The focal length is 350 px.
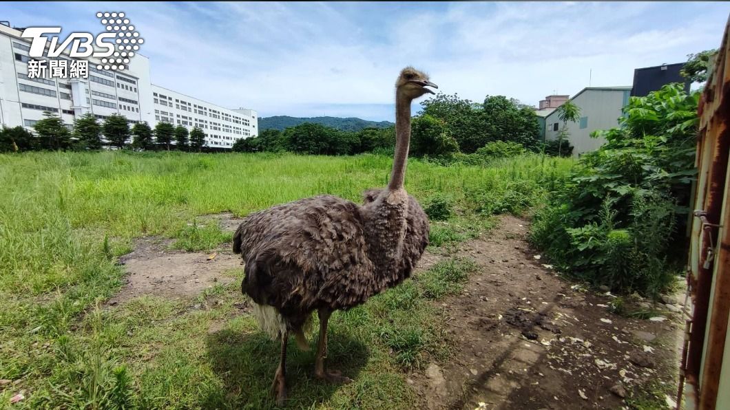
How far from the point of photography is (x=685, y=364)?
1.68m

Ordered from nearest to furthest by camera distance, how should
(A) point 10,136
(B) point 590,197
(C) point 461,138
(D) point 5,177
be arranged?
1. (B) point 590,197
2. (D) point 5,177
3. (A) point 10,136
4. (C) point 461,138

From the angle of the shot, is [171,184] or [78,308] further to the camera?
[171,184]

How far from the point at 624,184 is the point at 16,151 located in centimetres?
2230

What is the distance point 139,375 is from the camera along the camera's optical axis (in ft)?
8.04

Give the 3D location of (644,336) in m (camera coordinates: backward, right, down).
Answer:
(-2.91, 2.33, 1.10)

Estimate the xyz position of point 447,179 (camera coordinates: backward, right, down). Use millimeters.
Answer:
(-9609, 2283, -711)

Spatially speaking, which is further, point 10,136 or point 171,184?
point 10,136

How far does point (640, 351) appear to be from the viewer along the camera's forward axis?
8.93 feet

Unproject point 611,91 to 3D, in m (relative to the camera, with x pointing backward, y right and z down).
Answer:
(-20.47, 14.47, -6.68)

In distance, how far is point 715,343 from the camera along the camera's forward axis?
51.9 inches

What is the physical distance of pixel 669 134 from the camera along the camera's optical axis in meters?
4.41

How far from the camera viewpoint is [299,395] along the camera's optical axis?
7.69 feet

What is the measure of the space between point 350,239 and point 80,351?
2181mm

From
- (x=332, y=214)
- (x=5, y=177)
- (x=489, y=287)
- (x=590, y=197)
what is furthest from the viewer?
(x=5, y=177)

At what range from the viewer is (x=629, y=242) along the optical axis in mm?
3684

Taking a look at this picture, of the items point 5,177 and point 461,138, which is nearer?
point 5,177

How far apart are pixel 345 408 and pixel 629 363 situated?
2.12 meters

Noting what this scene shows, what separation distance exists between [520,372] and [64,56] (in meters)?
42.5

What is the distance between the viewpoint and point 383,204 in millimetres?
2426

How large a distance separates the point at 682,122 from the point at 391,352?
4.68m

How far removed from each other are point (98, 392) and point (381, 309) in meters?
2.17

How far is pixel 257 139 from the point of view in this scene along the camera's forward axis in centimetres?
5466
